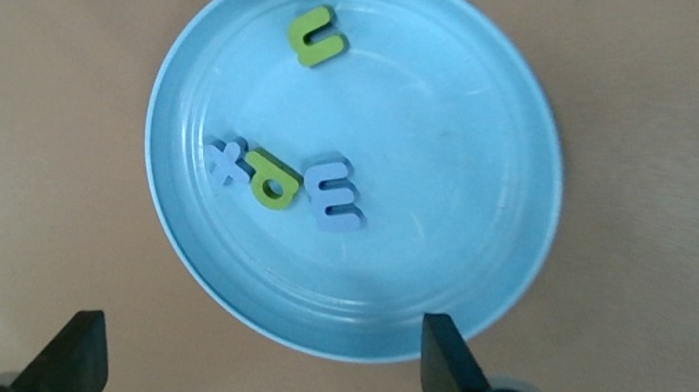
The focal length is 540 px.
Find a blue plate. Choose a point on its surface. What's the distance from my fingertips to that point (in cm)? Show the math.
Where the fingertips would meet: at (263, 343), depth ≈ 16.4 cm
Blue plate: at (478, 217), depth ≈ 25.2 cm
Ahead = object depth - fingertip depth = 25.2 - 16.4 = 8.8 cm
Right of the fingertips ≈ 9.6 cm
Down from the fingertips ≈ -2.6 cm
Total distance = √(ahead² + right² + down²) = √(8.8² + 9.6² + (-2.6)²) = 13.3 cm
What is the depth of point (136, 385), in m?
0.372
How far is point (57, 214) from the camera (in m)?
0.348
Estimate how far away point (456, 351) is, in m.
0.126
